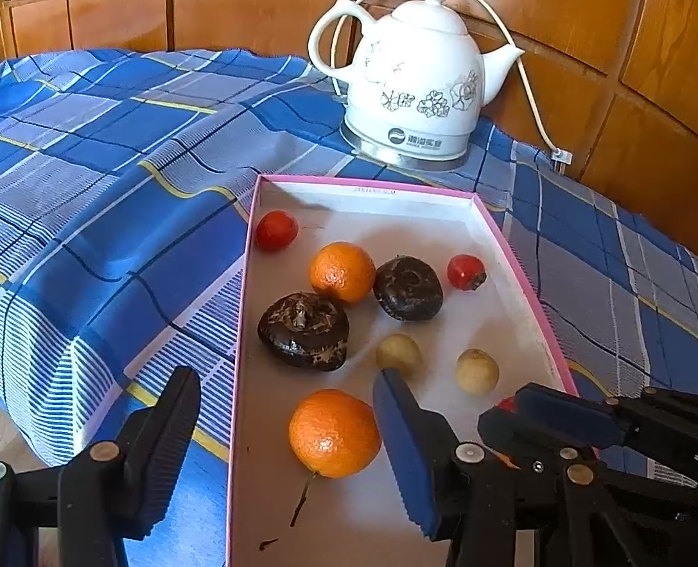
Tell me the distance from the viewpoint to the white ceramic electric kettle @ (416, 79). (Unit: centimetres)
33.9cm.
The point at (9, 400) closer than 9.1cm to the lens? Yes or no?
No
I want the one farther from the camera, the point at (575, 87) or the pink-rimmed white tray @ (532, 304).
I think the point at (575, 87).
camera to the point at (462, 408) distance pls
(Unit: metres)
Looks like 0.213m.
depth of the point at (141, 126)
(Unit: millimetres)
That's 387mm.
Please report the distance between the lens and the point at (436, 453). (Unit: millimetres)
Roughly 80mm.
